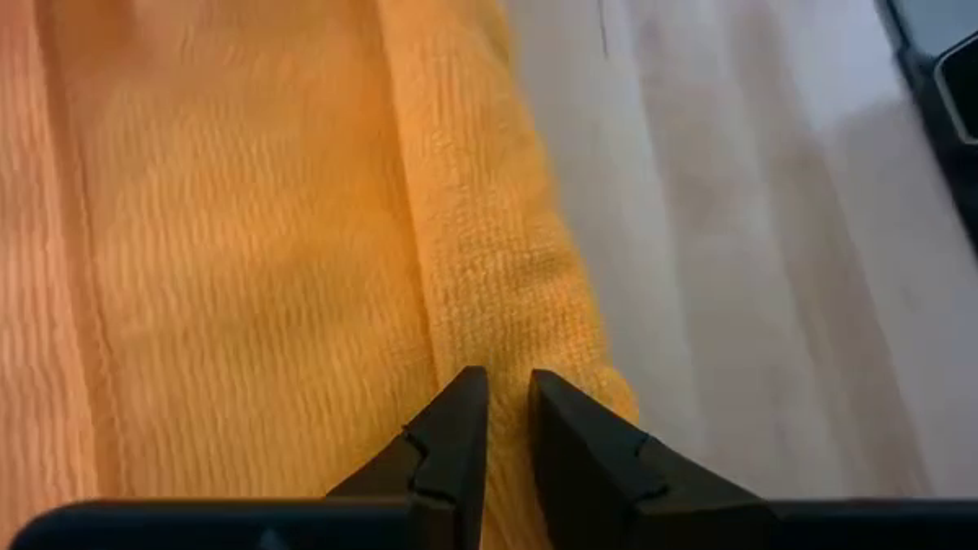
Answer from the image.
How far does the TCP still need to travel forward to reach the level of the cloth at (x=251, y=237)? 0.012m
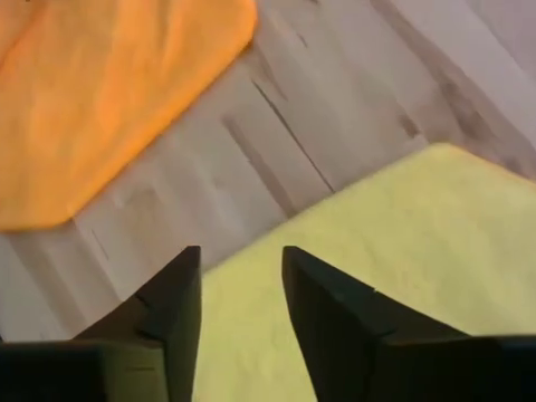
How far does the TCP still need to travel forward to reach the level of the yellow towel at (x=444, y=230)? 0.172m
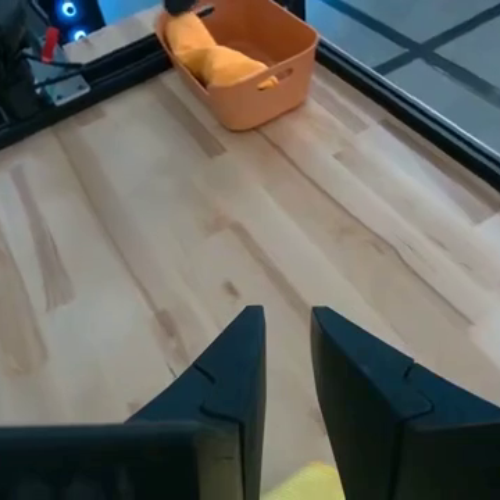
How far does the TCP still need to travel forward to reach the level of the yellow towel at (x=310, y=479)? 0.148m
